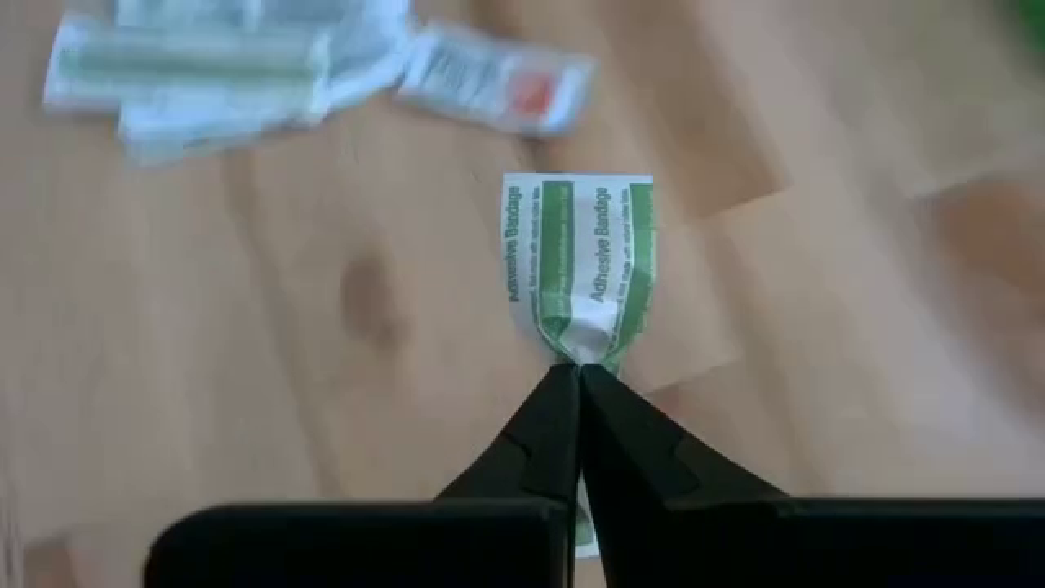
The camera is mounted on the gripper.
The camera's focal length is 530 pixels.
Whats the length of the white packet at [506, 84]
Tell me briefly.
64 mm.
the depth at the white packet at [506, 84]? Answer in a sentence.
The white packet at [506, 84] sits about 190 mm away.
